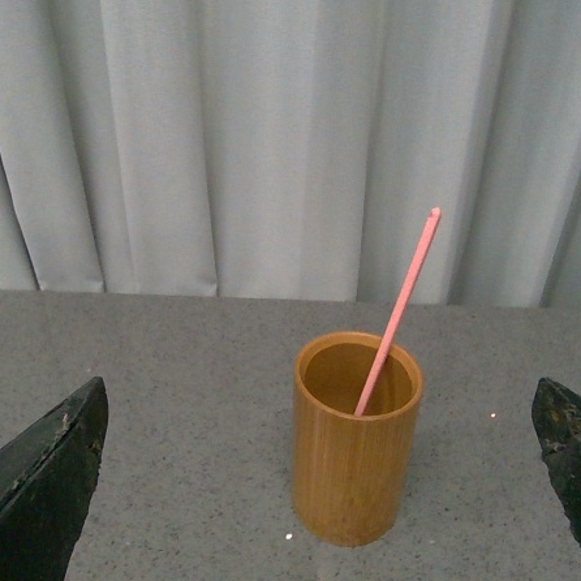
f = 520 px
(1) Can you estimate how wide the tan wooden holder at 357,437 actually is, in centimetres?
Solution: Approx. 7.4 cm.
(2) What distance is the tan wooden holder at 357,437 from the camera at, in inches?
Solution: Approx. 12.0 in.
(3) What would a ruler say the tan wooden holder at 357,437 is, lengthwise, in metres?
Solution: Approx. 0.148 m.
